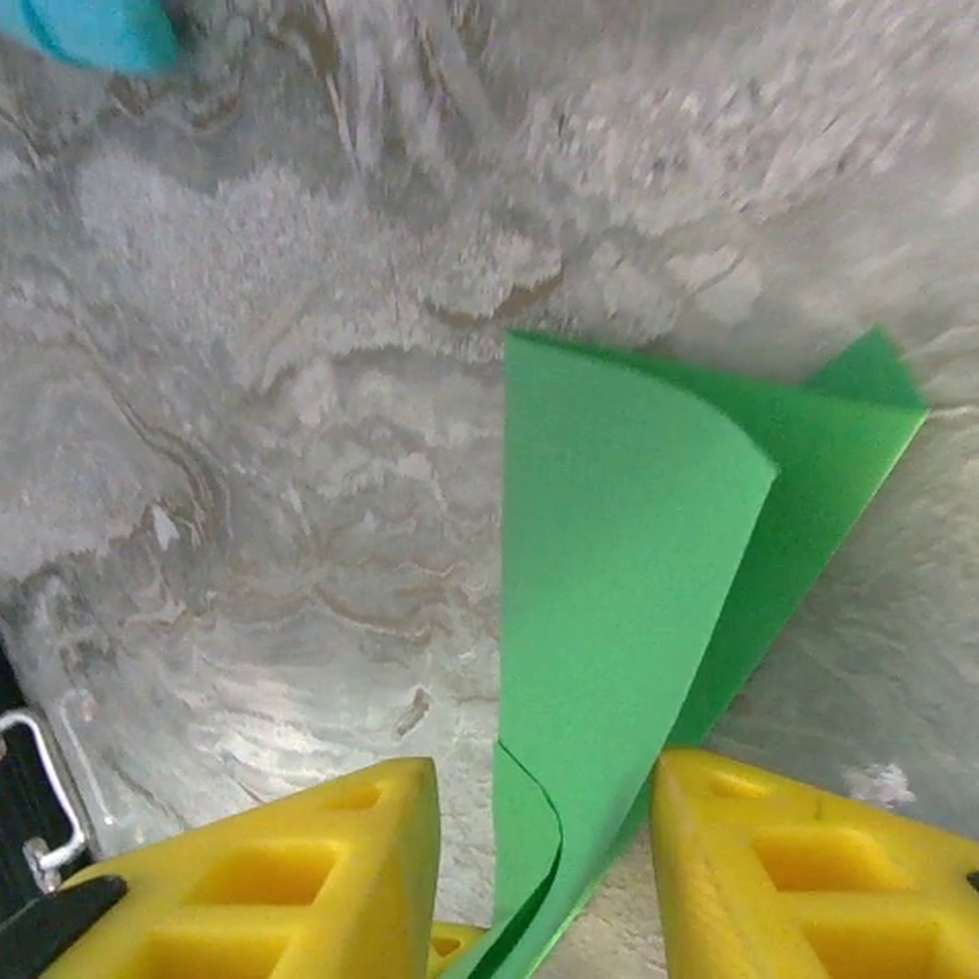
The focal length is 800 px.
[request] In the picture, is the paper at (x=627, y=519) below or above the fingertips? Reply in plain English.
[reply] The paper at (x=627, y=519) appears above the fingertips in the picture.
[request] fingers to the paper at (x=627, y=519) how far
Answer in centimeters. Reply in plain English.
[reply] The gap from the gripper tips to the paper at (x=627, y=519) is around 5.7 cm.
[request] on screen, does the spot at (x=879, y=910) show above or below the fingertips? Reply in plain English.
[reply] In the image, the spot at (x=879, y=910) is below the fingertips.
